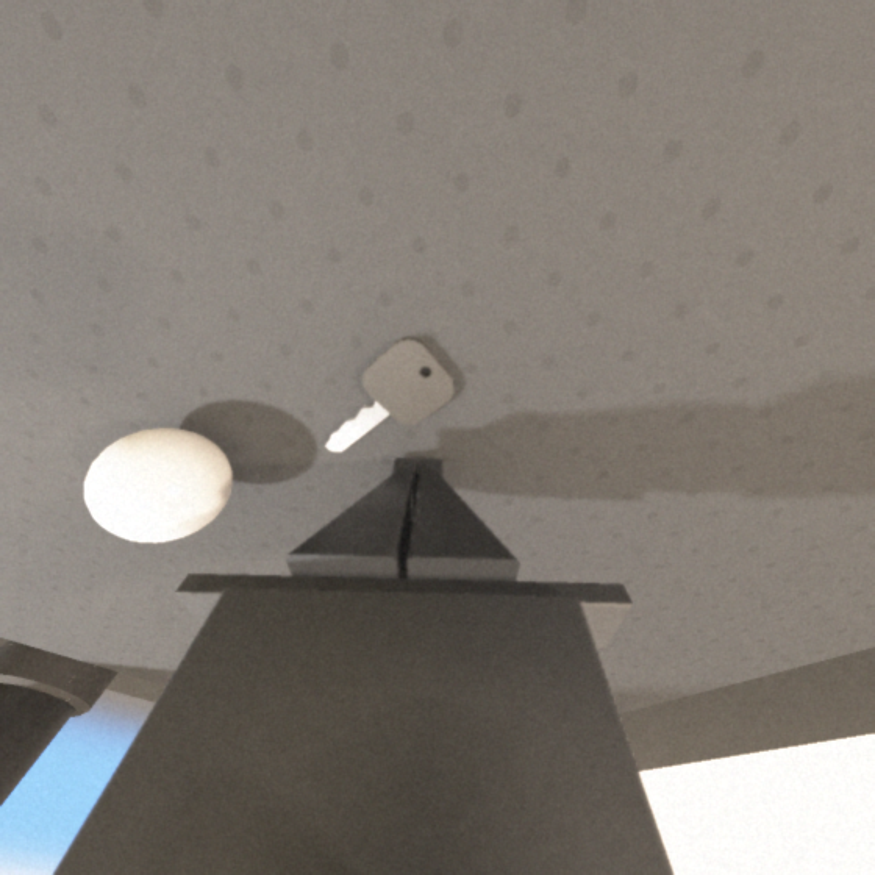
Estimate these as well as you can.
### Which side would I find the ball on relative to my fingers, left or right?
Left.

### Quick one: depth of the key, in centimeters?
11.1cm.

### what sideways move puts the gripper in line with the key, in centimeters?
Left: 0.6cm.

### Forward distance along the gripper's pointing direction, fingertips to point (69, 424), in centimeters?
0.8cm.

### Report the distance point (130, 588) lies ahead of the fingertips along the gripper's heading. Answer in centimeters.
0.9cm.

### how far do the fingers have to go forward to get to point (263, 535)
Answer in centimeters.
0.5cm.

